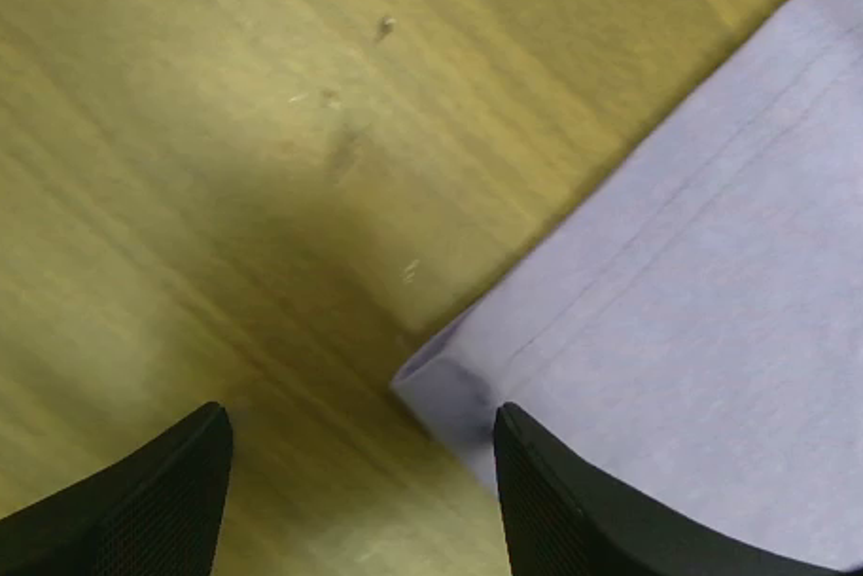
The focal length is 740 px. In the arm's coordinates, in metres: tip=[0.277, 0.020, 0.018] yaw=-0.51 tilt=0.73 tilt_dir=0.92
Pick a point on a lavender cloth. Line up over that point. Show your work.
Lavender cloth: pixel (752, 328)
Going straight down, the gripper lands at: (354, 415)
Error right in the picture ≈ 0.087 m
Error up in the picture ≈ 0.017 m
Picture right, in the arm's axes = (cos(yaw), sin(yaw)) = (cos(-0.51), sin(-0.51)) = (0.873, -0.488)
Picture up, in the arm's axes = (-sin(yaw), cos(yaw)) = (0.488, 0.873)
Move = error right × picture right + error up × picture up = 0.087 × (0.873, -0.488) + 0.017 × (0.488, 0.873) = (0.084, -0.028) m
Target = tip + move = (0.277, 0.020) + (0.084, -0.028) = (0.361, -0.008) m
Length of the move = √(0.084² + (-0.028)²) = 0.089 m
Lined up already (within 0.02 m)? 0.089 ≥ 0.02, so no
